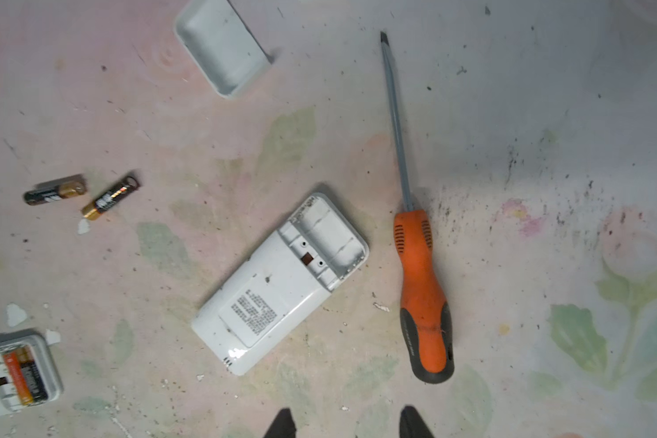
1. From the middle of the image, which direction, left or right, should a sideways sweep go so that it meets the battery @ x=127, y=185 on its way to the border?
left
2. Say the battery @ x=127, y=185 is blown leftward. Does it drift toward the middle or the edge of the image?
the edge
